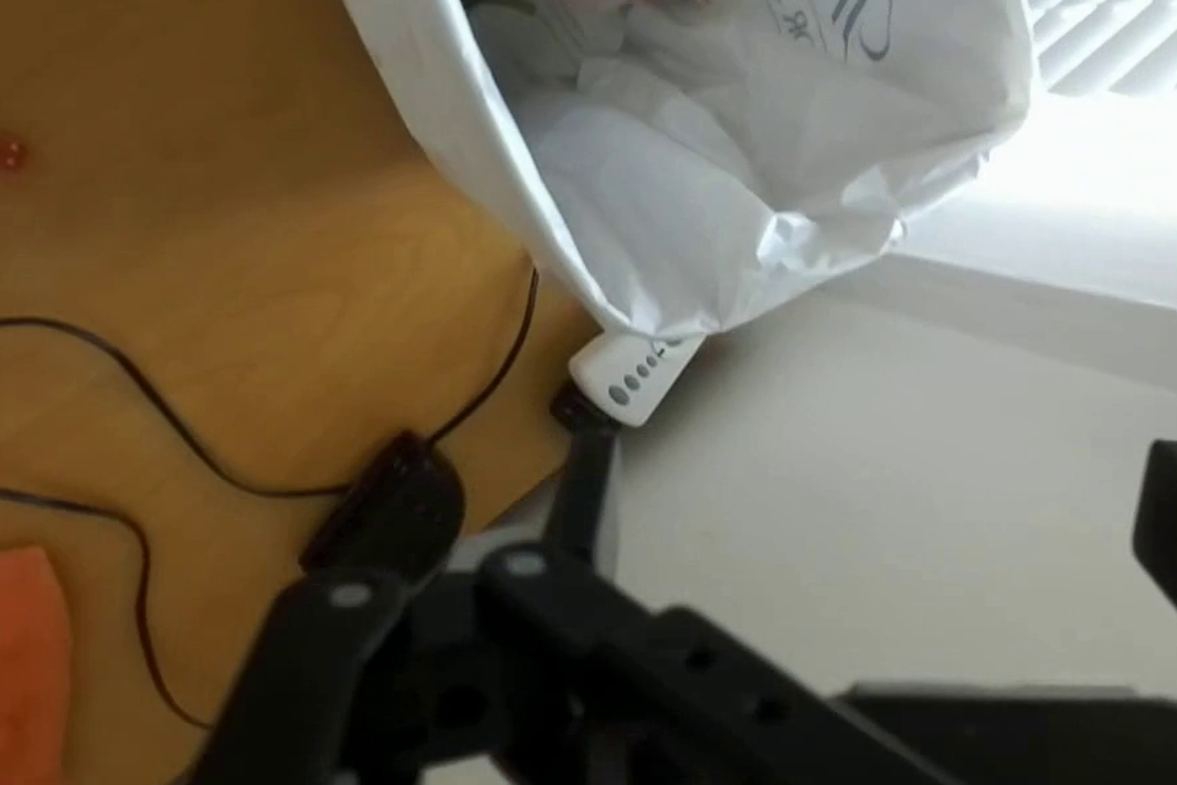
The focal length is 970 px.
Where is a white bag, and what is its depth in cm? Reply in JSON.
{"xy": [710, 140], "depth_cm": 42.9}
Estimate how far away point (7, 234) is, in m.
0.470
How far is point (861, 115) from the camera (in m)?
0.413
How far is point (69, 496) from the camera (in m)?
0.511
